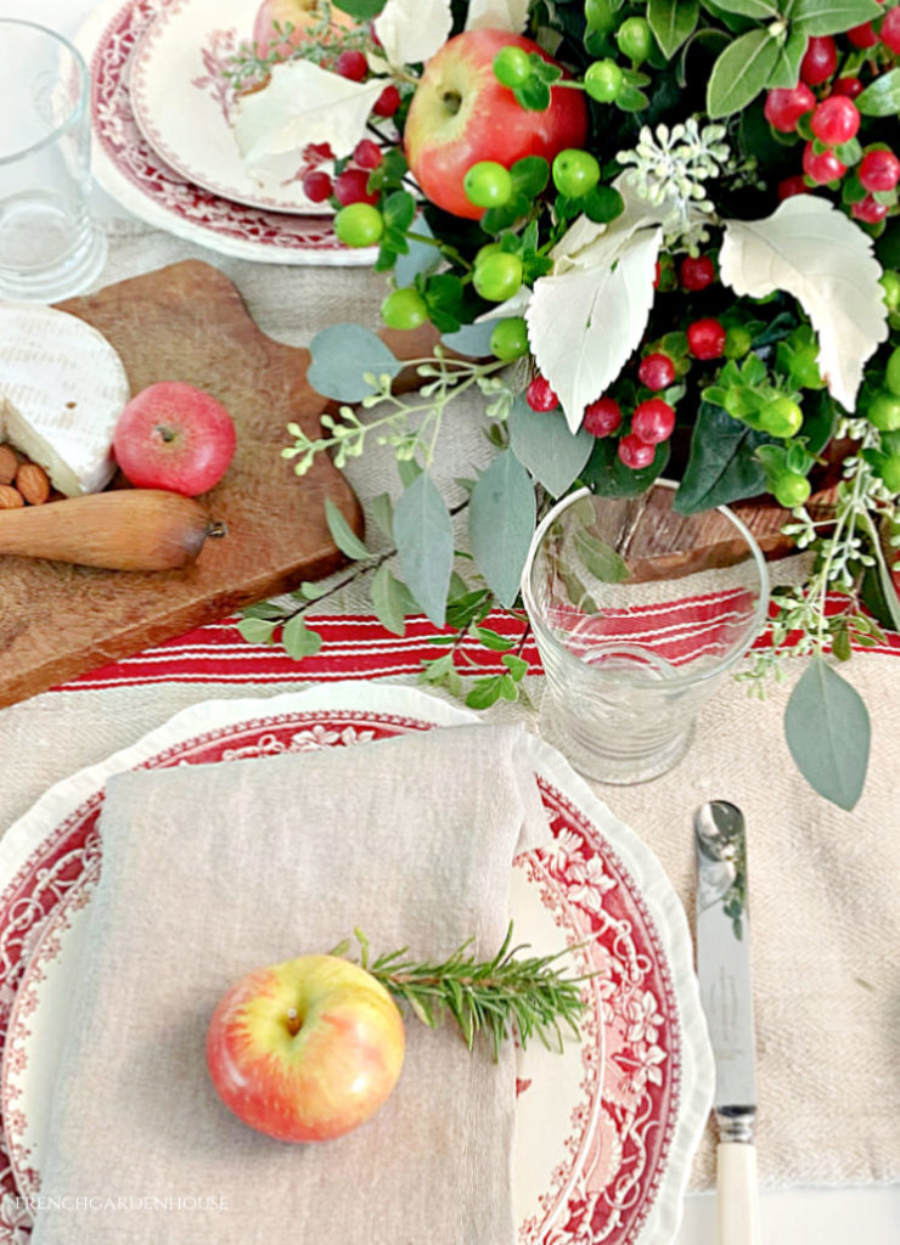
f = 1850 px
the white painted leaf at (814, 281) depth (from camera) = 54.9 cm.
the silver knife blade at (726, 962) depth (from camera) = 71.5 cm.
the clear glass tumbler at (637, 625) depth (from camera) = 78.5 cm.
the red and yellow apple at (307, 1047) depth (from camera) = 63.7 cm.
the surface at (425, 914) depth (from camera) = 69.2 cm.
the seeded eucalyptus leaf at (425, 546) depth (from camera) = 69.8 cm.
